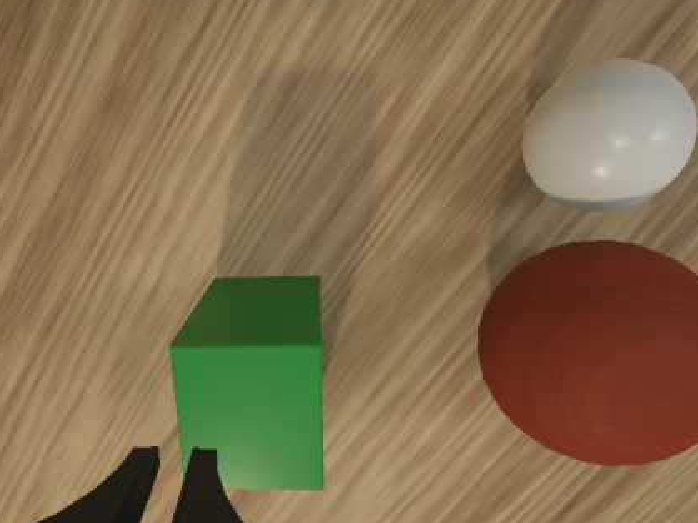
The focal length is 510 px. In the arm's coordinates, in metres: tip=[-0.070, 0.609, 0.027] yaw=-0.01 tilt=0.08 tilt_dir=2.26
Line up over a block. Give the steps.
Block: pixel (254, 382)
Spot straight below the gripper: (203, 393)
Error right in the picture ≈ 0.014 m
Error up in the picture ≈ 0.004 m
Picture right, in the arm's axes = (cos(yaw), sin(yaw)) = (cos(-0.01), sin(-0.01)) = (1.000, -0.010)
Picture up, in the arm's axes = (-sin(yaw), cos(yaw)) = (0.010, 1.000)
Move = error right * picture right + error up * picture up = 0.014 * (1.000, -0.010) + 0.004 * (0.010, 1.000) = (0.014, 0.004) m
Target = tip + move = (-0.070, 0.609) + (0.014, 0.004) = (-0.056, 0.613) m
Length of the move = sqrt(0.014^2 + 0.004^2) = 0.015 m
Lined up already (within 0.02 m)? 0.015 < 0.02, so yes
